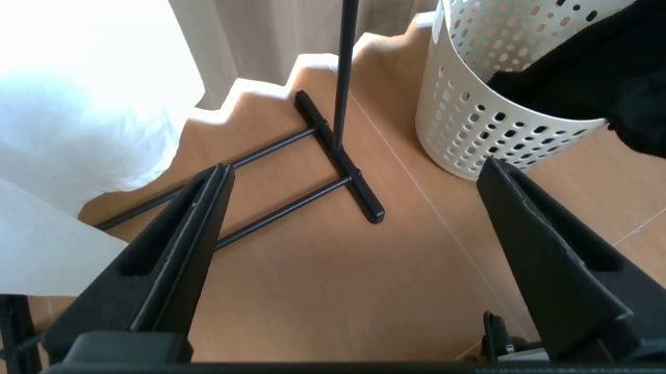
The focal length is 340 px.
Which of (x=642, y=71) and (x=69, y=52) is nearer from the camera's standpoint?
(x=69, y=52)

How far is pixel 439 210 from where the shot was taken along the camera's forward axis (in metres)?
0.810

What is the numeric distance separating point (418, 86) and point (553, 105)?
0.423 meters

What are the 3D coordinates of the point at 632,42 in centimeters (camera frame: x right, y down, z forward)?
(41.1, -19.7, 46.0)

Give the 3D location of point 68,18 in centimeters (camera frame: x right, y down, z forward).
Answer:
(-24.3, -15.7, 31.4)

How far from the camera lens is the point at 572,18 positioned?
28.58 inches

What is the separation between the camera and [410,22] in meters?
0.979

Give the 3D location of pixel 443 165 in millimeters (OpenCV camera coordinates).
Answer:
(276, -51, 828)

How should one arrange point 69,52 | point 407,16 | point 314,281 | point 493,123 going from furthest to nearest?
point 407,16
point 314,281
point 493,123
point 69,52

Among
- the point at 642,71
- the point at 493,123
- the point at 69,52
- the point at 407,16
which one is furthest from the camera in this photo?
the point at 407,16

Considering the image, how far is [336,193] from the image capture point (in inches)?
32.45

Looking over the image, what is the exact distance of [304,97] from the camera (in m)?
0.906

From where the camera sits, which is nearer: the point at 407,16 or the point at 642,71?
the point at 642,71

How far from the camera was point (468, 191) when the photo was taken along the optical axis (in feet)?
2.731

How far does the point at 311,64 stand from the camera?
991 millimetres

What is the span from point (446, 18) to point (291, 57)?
1.566ft

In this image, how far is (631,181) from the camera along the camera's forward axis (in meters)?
0.855

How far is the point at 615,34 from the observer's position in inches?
18.68

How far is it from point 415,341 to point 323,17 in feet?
2.578

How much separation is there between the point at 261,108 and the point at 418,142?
1.418 feet

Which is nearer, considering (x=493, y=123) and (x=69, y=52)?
(x=69, y=52)

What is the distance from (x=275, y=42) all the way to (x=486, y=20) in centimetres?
49.5

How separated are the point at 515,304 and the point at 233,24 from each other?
87.1 cm
